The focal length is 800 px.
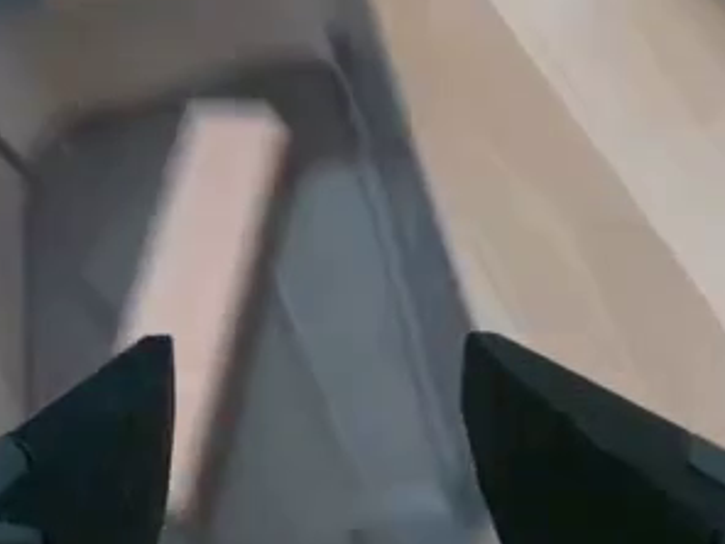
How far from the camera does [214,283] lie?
0.223 m

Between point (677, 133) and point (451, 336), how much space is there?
0.089m

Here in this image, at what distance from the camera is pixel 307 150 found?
0.255m

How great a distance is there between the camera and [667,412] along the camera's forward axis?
21.1cm

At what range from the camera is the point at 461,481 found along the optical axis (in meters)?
0.209

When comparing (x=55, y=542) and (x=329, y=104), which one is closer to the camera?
(x=55, y=542)

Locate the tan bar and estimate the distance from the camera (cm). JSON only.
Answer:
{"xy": [206, 251], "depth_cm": 22.8}

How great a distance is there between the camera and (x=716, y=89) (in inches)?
9.66

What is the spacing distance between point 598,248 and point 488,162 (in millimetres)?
40

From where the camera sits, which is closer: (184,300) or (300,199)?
(184,300)

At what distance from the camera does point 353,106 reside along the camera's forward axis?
0.850 feet

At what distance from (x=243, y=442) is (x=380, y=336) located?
4.8 centimetres

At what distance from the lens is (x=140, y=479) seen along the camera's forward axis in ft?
0.270

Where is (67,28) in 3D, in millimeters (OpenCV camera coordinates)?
(-115, -95, 290)

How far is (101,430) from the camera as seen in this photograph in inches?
2.87

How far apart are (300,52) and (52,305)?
0.120m

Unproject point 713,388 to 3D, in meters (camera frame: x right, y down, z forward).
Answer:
(0.085, 0.028, 0.212)

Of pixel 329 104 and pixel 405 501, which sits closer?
pixel 405 501
